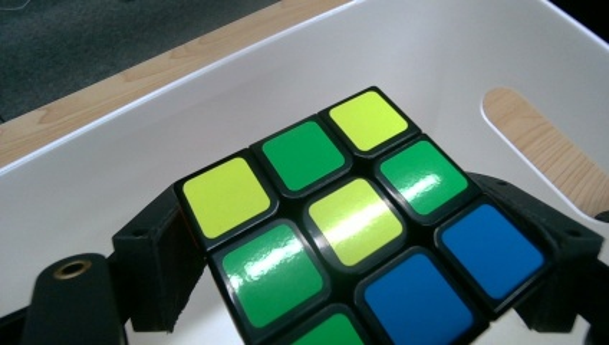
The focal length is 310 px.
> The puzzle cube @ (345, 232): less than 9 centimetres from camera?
Yep
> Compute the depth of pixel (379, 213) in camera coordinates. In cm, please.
7.1 centimetres
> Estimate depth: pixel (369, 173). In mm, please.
76 millimetres
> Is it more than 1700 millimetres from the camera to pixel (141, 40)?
Nope
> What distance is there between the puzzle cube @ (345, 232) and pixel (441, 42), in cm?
13.5 centimetres
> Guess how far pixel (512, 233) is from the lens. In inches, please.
2.7 inches
